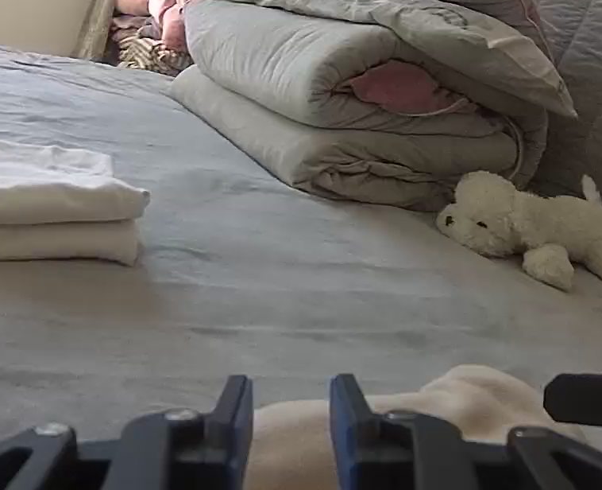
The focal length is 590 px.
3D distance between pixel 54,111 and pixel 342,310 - 58.6 centimeters
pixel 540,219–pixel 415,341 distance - 39.2 centimeters
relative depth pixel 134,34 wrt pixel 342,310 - 153.4 centimeters
